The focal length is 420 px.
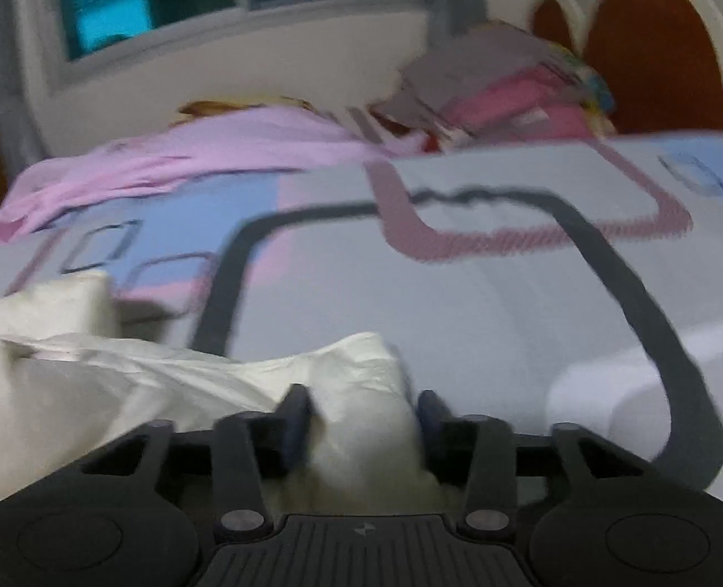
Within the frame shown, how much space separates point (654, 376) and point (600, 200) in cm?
17.0

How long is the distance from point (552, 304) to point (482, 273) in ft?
0.141

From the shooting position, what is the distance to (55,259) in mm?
299

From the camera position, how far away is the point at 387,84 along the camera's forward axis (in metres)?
1.512

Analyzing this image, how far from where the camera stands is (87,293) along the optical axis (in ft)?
0.527

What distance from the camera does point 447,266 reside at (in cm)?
23.1

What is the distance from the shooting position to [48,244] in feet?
1.078

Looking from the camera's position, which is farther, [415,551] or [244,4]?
[244,4]

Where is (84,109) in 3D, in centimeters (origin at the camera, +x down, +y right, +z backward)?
(-75.9, -113.9, -130.7)

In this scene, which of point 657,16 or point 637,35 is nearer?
point 657,16

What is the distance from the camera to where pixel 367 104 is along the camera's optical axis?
1.527 meters

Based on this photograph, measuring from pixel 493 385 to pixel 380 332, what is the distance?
5.9cm

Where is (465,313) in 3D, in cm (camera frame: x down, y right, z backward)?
(1.0, 5.1, -20.1)

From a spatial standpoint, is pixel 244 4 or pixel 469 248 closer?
pixel 469 248

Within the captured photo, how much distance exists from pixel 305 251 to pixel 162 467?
7.83 inches

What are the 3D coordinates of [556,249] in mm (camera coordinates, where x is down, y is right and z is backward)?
(-27, 119, -234)

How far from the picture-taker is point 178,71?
133.3cm

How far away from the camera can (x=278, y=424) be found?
3.82 inches

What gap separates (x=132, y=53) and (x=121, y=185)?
1283 mm

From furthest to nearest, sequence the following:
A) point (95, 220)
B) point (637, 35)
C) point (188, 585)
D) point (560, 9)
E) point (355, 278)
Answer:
point (560, 9) > point (637, 35) > point (95, 220) > point (355, 278) > point (188, 585)

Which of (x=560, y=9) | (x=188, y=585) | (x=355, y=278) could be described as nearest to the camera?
(x=188, y=585)

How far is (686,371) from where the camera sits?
0.502 feet

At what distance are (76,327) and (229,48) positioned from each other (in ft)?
5.128
